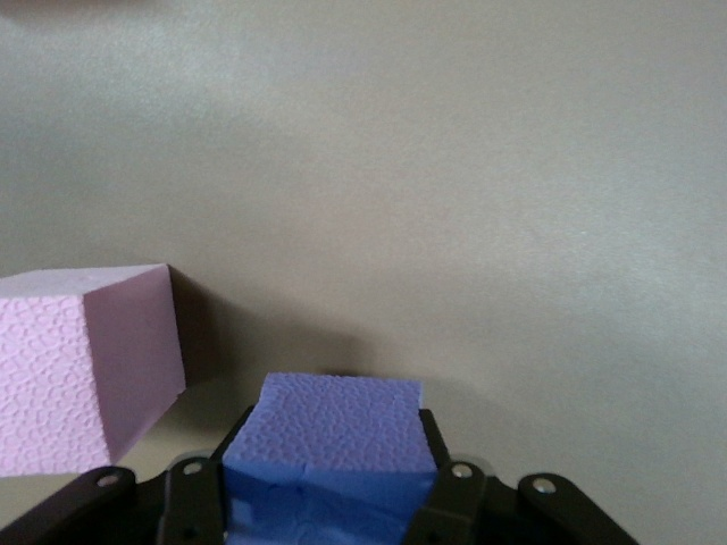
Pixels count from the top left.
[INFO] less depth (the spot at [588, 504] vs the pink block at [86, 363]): The spot at [588, 504].
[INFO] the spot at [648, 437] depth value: 21cm.
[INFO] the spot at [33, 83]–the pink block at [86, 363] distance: 12cm.
